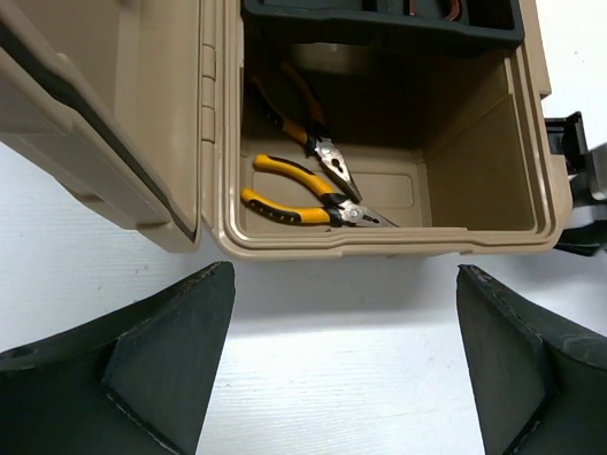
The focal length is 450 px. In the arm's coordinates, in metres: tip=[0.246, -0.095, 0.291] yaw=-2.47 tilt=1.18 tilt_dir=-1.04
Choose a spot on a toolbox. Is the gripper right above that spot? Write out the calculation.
Toolbox: at (123, 52)
Spot straight below the gripper: (252, 320)
Gap right in the image ≈ -0.096 m
Gap up in the image ≈ 0.121 m
Image right, in the arm's axes = (cos(yaw), sin(yaw)) = (cos(-2.47), sin(-2.47)) = (-0.783, -0.622)
Image up, in the arm's axes = (-sin(yaw), cos(yaw)) = (0.622, -0.783)
Move = gap right × image right + gap up × image up = -0.096 × (-0.783, -0.622) + 0.121 × (0.622, -0.783) = (0.150, -0.035) m
Goal = tip + move = (0.246, -0.095) + (0.150, -0.035) = (0.396, -0.130) m
Distance to move = √(0.150² + (-0.035)²) = 0.154 m
Lined up (within 0.02 m)? 0.154 ≥ 0.02, so no
